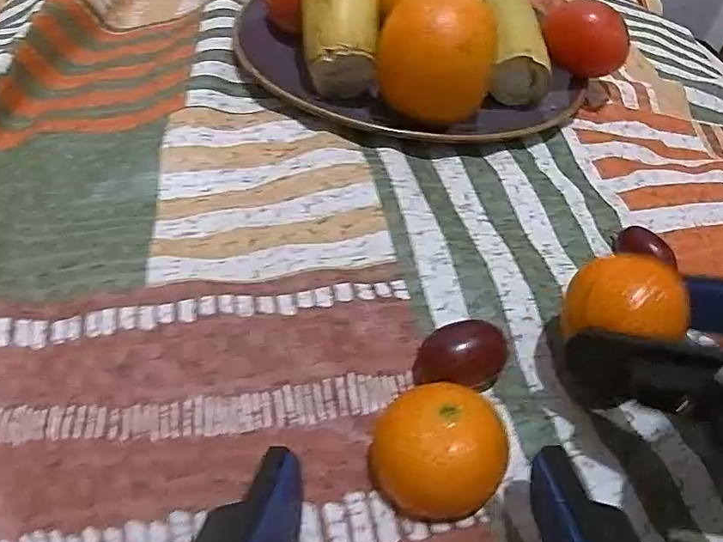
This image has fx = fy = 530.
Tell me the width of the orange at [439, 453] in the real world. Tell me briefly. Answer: I'd put it at 32 mm.
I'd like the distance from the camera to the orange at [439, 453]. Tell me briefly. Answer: About 115 mm.
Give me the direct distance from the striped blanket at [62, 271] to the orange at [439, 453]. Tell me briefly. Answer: Looks like 139 mm.
